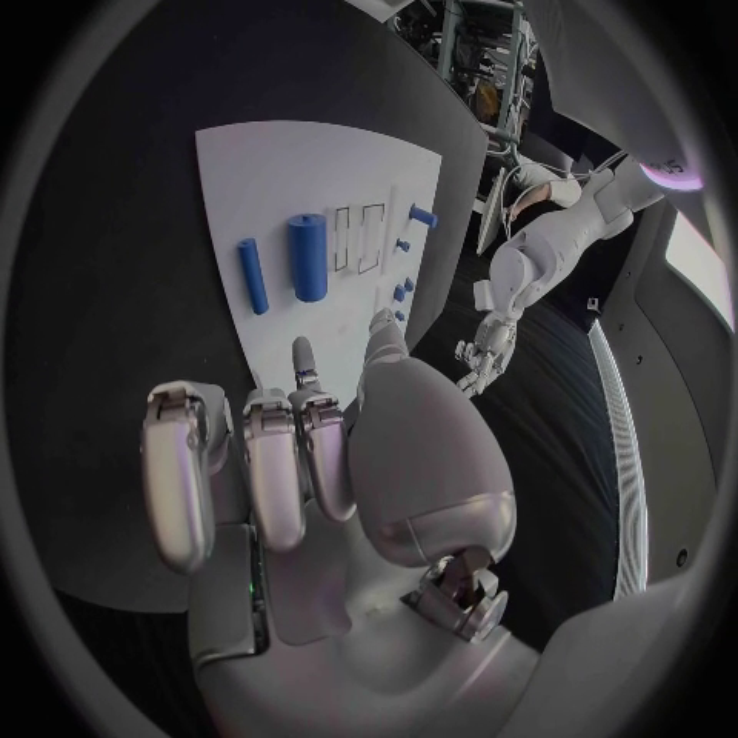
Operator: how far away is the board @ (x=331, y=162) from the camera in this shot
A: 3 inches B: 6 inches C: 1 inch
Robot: B
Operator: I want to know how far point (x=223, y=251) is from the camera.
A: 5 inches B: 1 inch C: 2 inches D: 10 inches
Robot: A
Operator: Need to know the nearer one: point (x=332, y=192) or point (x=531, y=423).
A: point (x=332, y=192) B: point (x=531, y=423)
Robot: A
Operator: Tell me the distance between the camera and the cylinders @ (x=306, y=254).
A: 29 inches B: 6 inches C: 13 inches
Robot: B
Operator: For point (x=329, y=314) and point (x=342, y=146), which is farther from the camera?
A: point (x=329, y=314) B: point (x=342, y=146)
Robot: A
